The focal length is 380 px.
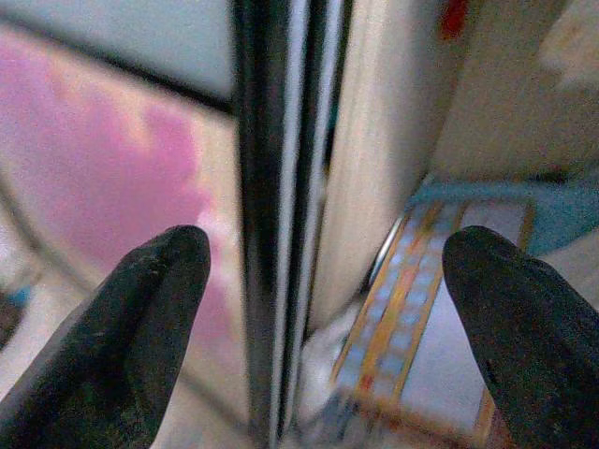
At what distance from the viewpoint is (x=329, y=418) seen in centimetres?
54.9

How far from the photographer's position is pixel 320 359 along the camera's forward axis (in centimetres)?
52.2

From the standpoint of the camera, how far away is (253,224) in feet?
0.886

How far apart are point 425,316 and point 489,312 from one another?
1.544ft

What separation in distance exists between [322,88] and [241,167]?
7.0 centimetres

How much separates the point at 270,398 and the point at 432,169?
0.470 metres

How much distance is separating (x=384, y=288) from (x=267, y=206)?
0.362 metres

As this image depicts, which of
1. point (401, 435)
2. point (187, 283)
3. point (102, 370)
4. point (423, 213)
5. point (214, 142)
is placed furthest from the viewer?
point (423, 213)

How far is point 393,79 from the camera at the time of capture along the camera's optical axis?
0.392 metres

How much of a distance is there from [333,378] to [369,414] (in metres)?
0.064

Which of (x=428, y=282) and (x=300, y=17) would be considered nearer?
(x=300, y=17)

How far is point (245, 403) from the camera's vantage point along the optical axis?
21.57 inches

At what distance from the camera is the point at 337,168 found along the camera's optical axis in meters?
0.397

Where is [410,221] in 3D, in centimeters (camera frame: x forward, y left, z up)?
(64.1, -18.1, 0.4)

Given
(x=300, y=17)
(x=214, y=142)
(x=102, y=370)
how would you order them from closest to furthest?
1. (x=102, y=370)
2. (x=300, y=17)
3. (x=214, y=142)

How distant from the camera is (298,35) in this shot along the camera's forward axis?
0.191m

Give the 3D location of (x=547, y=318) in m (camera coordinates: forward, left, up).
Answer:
(0.062, -0.040, -0.015)

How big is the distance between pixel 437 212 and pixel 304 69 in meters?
0.481

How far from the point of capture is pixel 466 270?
90mm

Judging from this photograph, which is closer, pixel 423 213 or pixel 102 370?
pixel 102 370

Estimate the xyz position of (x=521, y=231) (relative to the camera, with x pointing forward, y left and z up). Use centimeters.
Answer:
(54.9, -31.7, -1.1)

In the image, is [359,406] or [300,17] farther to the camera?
[359,406]

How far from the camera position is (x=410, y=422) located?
45.6 cm
